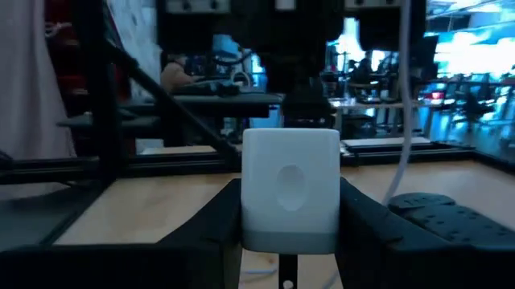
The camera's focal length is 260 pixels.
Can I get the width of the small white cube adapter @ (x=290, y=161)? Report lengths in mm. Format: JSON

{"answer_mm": 31}

